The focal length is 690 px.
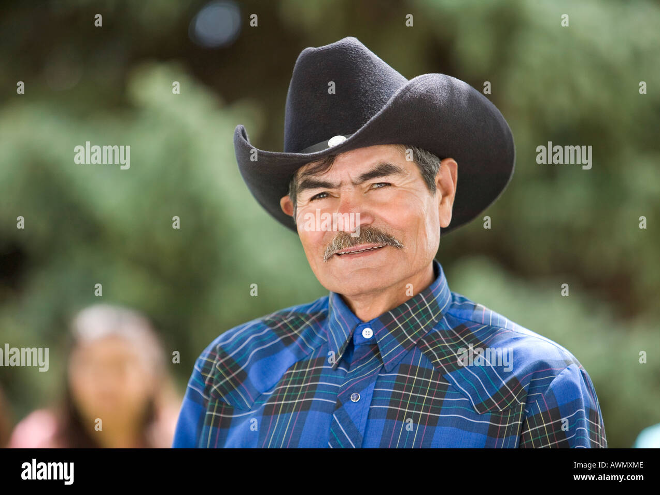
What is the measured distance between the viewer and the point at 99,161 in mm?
5221

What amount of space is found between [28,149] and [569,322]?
4.05m

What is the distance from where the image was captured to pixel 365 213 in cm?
163

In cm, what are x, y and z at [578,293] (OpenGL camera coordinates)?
(189, -35, -521)

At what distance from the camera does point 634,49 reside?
506 cm

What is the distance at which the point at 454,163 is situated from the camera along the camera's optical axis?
1809 millimetres

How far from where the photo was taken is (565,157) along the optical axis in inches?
216

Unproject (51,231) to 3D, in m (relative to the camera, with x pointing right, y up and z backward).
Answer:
(-2.05, 0.12, -5.06)

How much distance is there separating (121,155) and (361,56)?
378cm

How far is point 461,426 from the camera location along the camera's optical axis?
1.52 meters

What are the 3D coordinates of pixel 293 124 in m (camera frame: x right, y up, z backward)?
(-0.09, 0.32, -1.80)

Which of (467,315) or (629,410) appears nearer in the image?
(467,315)

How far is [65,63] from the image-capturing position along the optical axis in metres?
5.80

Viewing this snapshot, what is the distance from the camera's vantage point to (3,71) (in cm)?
576

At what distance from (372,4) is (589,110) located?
185cm

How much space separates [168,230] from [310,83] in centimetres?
338

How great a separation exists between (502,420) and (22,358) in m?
4.37

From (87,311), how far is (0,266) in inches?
90.3

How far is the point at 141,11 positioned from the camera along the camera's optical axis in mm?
5529
